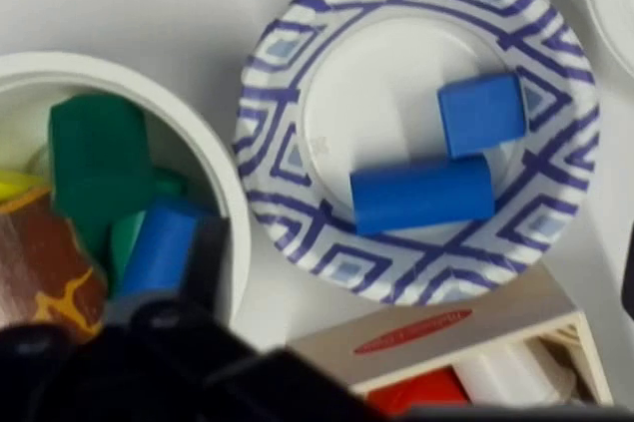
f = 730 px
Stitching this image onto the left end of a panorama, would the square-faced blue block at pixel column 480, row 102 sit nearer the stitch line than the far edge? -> yes
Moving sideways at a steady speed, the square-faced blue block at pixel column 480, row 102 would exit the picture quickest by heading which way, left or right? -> right
